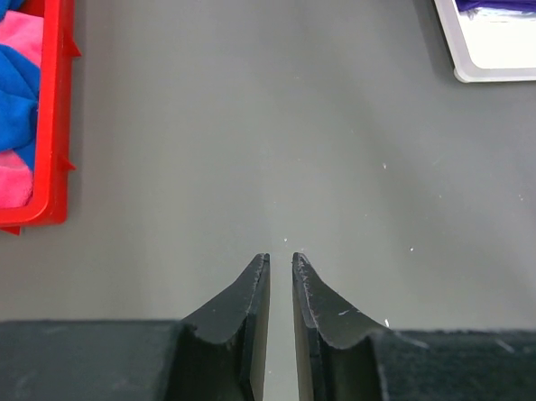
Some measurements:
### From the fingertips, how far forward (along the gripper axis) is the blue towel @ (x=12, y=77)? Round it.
10 inches.

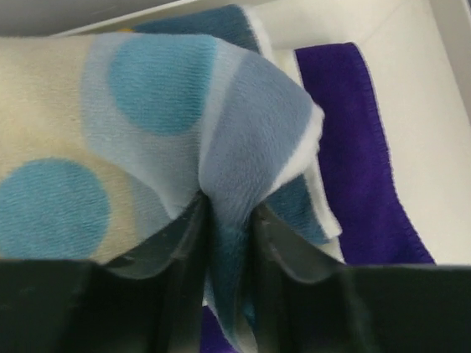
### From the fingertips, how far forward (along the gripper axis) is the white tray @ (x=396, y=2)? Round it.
5 inches.

